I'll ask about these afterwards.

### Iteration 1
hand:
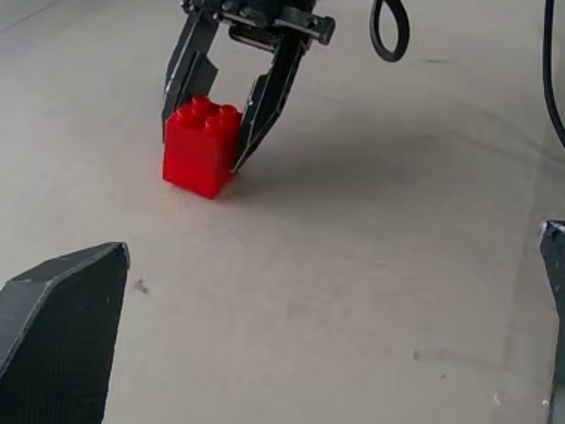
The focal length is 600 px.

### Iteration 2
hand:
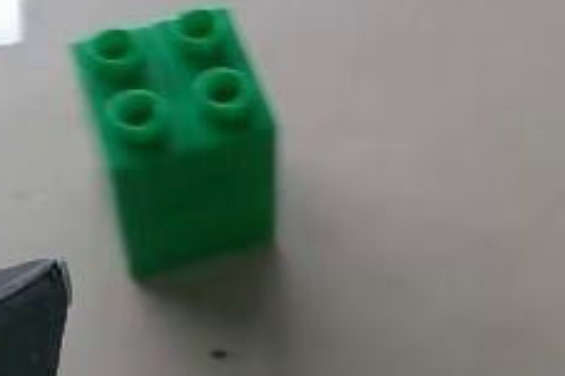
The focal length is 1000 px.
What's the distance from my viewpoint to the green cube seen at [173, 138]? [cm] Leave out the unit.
15.4
